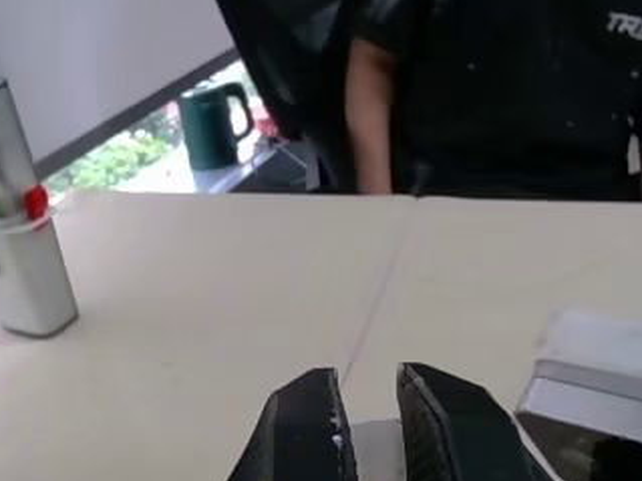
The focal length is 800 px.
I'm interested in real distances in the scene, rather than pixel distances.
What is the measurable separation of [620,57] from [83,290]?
2.279 feet

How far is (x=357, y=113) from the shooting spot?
41.72 inches

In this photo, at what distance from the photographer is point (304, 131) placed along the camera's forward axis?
1.11 metres

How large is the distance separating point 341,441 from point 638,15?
100.9 cm

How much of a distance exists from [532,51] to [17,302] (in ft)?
2.23

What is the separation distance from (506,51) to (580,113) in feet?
0.39

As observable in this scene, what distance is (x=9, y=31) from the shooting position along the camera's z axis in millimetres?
1011

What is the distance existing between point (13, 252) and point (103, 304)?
0.317 ft

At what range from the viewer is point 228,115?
1587 millimetres

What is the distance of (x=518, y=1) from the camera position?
97.4 centimetres

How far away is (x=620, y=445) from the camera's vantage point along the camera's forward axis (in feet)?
0.53

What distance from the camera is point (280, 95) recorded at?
109.6 centimetres

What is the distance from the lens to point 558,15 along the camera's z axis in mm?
973

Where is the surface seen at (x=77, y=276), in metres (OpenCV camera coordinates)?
(-0.208, 0.032, 0.673)

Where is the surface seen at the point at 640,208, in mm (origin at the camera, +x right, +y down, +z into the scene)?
(283, -27, 720)

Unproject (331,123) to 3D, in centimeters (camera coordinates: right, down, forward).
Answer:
(1.3, -15.4, 109.8)

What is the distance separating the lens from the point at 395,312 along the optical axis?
580 mm
